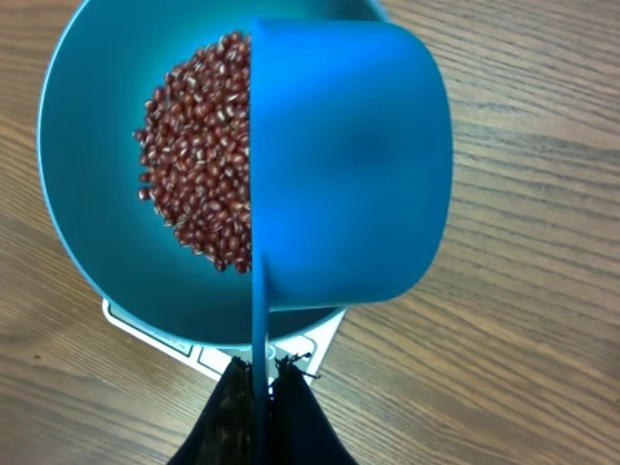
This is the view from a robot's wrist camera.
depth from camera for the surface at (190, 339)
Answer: That's 7.0 inches.
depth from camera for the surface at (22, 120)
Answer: That's 11.4 inches.
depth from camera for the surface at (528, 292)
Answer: That's 9.9 inches.
